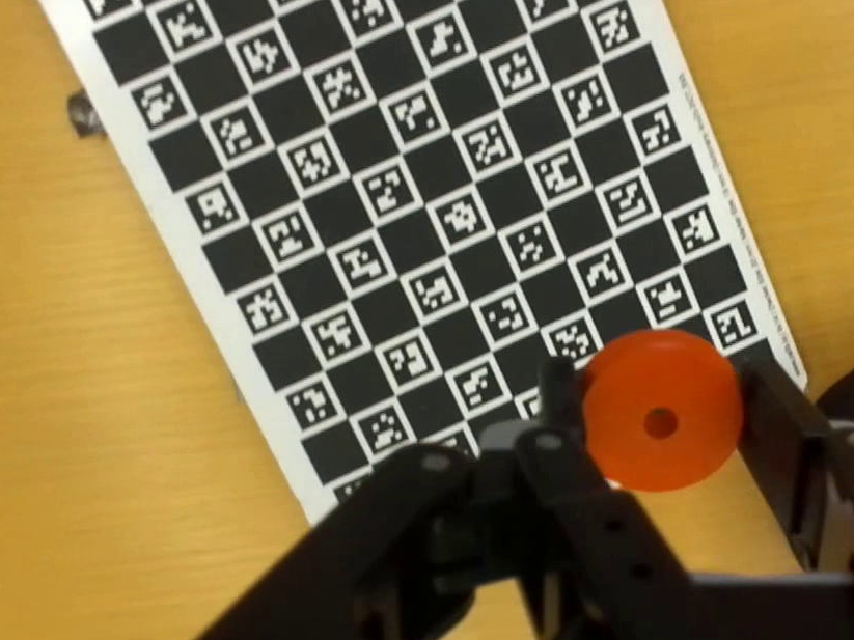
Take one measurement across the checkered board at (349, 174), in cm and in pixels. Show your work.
Actual size ≈ 19.9 cm
Edge pixels: (167, 245), (678, 47)
Apparent size = √((678 − 167)² + (245 − 47)²) = 548 px
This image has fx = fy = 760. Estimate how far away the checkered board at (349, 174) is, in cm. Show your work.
Depth = focal length × actual size / apparent size = 760 × 19.9 / 548 = 27.6 cm
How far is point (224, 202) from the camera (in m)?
0.275
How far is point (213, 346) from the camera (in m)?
0.302
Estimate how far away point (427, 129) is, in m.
0.276
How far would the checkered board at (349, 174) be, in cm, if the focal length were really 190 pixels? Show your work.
Depth = focal length × actual size / apparent size = 190 × 19.9 / 548 = 6.9 cm
